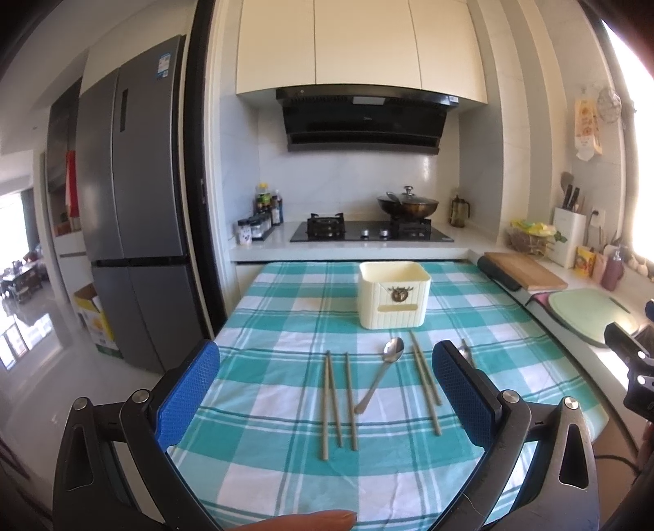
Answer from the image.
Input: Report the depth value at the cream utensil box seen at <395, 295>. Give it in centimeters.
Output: Approximately 54.5 centimeters
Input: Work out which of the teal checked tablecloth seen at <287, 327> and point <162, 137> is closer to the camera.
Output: The teal checked tablecloth seen at <287, 327>
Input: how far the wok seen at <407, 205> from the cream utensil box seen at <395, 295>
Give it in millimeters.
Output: Approximately 691 millimeters
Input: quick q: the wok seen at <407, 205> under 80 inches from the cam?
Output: Yes
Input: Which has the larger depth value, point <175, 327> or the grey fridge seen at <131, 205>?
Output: Point <175, 327>
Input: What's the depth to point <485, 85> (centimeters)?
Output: Approximately 84.1 centimeters
